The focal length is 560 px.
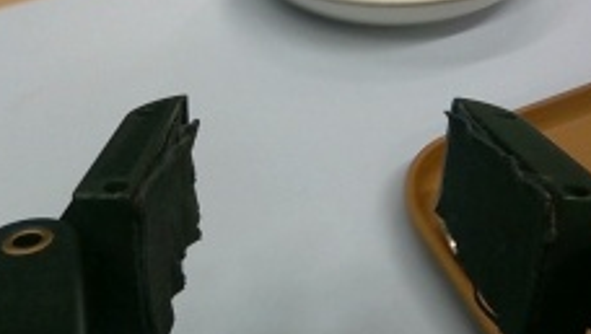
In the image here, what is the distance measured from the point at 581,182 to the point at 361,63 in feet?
0.73

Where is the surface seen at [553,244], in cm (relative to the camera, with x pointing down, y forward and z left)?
(1.0, 7.6, -3.4)

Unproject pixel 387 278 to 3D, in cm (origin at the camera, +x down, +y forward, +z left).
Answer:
(4.1, 21.3, -3.4)

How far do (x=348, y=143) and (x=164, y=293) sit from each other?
7.12 inches

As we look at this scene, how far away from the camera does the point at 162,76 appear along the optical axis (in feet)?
0.99

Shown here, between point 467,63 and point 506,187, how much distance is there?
0.22 meters

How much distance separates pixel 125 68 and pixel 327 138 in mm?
126

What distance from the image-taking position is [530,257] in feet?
0.26

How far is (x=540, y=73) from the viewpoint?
279mm

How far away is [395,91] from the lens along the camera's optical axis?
278 millimetres

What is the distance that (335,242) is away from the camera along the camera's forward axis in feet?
0.74

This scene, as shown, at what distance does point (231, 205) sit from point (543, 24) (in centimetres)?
19.6

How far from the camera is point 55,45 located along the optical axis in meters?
0.33

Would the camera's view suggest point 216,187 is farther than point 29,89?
No

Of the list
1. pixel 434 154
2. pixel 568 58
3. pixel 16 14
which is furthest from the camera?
pixel 16 14

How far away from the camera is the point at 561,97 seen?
0.25m

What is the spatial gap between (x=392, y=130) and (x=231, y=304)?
10.8cm

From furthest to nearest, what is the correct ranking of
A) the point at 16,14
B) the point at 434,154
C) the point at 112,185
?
the point at 16,14 > the point at 434,154 > the point at 112,185

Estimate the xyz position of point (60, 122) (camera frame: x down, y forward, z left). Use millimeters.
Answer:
(-23, 282, 121)

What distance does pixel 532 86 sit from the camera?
0.27m

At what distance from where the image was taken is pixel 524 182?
0.08m

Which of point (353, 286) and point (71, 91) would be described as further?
point (71, 91)

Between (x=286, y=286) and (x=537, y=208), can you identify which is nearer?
(x=537, y=208)
